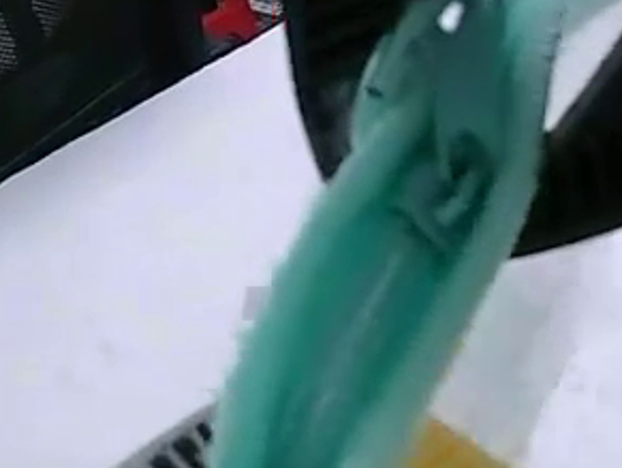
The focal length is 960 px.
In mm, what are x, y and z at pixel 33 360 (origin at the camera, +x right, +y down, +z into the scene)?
(-117, 53, 412)

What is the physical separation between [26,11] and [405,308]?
616 millimetres

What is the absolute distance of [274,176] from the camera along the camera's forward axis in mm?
463

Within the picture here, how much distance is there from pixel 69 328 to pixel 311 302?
33.8 cm

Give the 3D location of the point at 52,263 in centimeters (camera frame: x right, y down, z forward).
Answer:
(-12.2, 1.4, 46.2)

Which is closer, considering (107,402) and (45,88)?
(107,402)

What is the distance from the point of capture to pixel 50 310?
0.436m

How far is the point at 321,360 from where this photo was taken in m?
0.104

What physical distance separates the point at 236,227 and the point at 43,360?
10.1 cm

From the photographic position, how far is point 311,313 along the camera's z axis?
10.4 cm

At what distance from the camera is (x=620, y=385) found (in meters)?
0.326

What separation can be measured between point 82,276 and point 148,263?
33 millimetres

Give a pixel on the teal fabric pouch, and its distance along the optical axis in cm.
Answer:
(364,281), 10.3 cm

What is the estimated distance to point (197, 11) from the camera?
29.94 inches

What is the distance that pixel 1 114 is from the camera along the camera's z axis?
27.15 inches

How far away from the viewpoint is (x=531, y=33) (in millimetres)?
112
